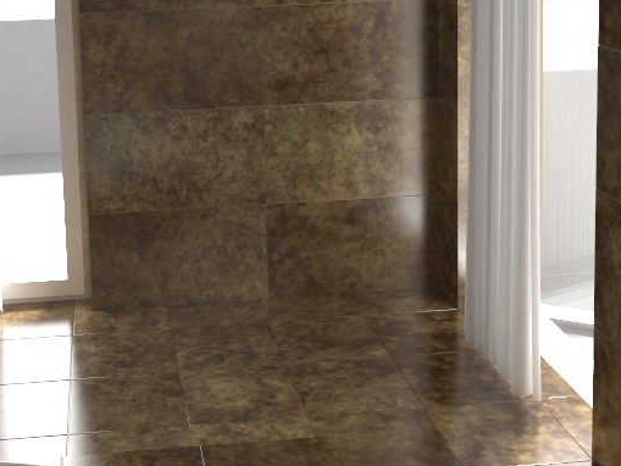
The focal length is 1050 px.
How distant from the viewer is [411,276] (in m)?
4.03

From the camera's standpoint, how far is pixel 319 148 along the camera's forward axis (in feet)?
12.5

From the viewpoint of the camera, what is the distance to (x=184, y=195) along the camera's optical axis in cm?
377

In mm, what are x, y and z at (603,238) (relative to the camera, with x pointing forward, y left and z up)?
(2721, -708, -2)

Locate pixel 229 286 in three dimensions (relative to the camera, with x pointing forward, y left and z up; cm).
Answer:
(390, 29, -19)

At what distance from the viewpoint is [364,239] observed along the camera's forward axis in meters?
3.95

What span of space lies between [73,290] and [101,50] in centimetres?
91

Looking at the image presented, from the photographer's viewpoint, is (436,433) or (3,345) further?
(3,345)

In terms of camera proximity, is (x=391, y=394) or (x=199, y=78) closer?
(x=391, y=394)

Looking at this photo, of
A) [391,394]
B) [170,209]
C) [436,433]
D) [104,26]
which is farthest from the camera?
[170,209]

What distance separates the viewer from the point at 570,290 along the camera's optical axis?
378 cm

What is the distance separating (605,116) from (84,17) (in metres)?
1.77

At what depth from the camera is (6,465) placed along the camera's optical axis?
2.45 meters

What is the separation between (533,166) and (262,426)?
40.7 inches

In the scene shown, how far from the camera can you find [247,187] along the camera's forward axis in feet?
12.5

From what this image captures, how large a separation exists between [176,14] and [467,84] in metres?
1.02

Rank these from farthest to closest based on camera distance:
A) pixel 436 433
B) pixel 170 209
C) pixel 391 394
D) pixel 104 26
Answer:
1. pixel 170 209
2. pixel 104 26
3. pixel 391 394
4. pixel 436 433

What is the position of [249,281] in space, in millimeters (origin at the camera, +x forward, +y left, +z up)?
(3912, 224, -168)

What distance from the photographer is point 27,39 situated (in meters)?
5.96

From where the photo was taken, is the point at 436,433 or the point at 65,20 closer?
the point at 436,433

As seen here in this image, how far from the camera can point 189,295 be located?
3.89m

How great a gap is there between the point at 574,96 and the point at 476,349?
879 mm

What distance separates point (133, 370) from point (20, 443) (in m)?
0.51
